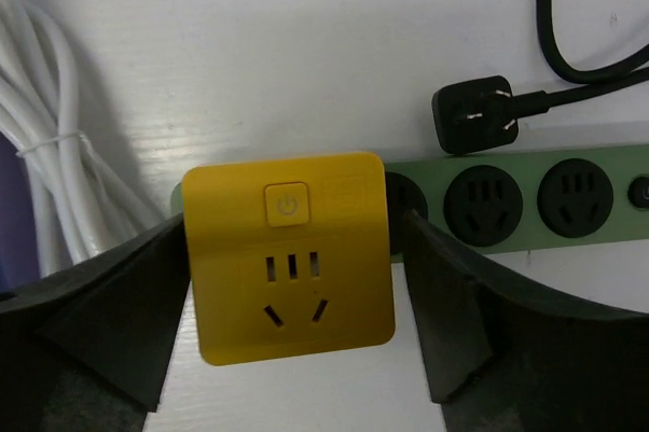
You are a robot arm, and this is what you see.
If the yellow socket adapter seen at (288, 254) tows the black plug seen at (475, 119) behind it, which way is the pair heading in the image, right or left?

Left

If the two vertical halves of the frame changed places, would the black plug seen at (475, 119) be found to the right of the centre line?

No

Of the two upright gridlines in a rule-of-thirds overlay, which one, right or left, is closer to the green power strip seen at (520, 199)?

Right

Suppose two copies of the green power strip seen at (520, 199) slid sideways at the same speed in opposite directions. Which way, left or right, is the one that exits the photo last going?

Left

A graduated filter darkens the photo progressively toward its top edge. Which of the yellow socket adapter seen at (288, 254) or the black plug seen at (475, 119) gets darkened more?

The black plug

